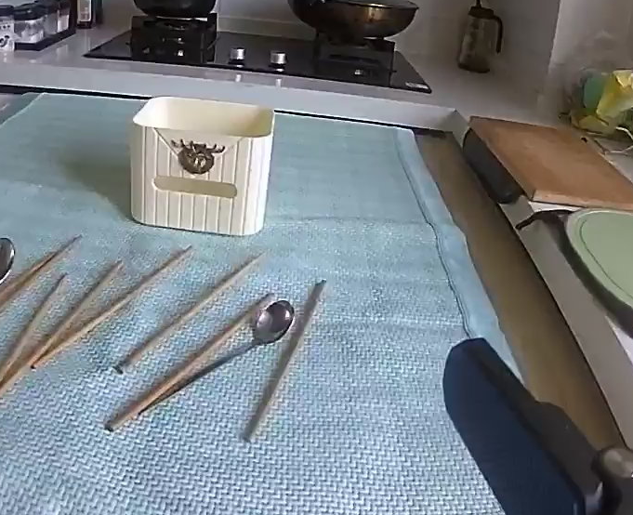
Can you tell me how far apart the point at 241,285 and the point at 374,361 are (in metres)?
0.164

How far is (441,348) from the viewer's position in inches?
21.49

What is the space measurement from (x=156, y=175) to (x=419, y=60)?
107.1cm

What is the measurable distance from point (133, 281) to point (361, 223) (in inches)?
12.34

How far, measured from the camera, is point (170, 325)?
50.9cm

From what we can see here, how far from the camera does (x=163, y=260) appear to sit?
0.597m

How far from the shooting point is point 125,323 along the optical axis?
0.500 metres

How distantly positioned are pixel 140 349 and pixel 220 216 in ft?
0.767

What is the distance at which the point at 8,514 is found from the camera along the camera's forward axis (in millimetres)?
316

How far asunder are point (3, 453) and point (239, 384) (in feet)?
0.651

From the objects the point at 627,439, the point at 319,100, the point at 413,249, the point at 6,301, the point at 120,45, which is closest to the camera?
the point at 627,439

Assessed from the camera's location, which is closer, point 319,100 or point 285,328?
point 285,328

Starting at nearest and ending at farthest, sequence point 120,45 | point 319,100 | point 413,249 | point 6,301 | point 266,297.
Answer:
point 6,301, point 266,297, point 413,249, point 319,100, point 120,45

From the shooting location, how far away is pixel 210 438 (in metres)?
0.414

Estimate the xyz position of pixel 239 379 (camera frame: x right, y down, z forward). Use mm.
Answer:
(-62, 104, 475)

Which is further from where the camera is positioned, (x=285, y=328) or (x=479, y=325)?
(x=479, y=325)

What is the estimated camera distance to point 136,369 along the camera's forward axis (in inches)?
18.05

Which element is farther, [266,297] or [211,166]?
[211,166]

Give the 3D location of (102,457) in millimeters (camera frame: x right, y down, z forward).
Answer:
(-145, 148, 373)

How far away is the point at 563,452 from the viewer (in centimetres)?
8.4

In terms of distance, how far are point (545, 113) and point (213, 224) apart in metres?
0.836

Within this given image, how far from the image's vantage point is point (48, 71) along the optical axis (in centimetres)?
102.1

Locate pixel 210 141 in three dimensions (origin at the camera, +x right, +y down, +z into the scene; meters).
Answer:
(-0.116, -0.127, 0.611)
